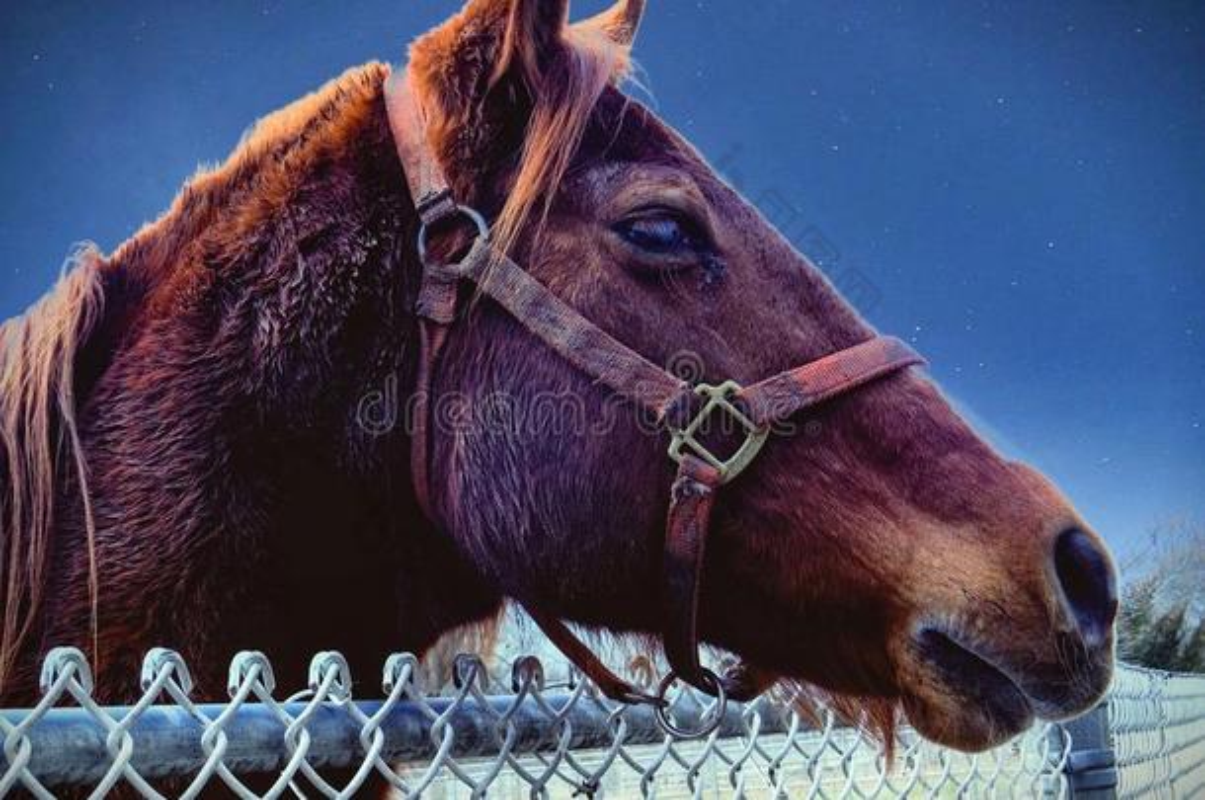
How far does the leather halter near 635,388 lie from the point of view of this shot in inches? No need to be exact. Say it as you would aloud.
Thirty-nine inches.

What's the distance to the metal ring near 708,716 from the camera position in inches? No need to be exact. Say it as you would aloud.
Thirty-nine inches.

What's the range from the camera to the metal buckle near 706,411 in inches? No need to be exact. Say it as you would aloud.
Thirty-eight inches.

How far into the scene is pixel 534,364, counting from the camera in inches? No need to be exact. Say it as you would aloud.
Thirty-nine inches.

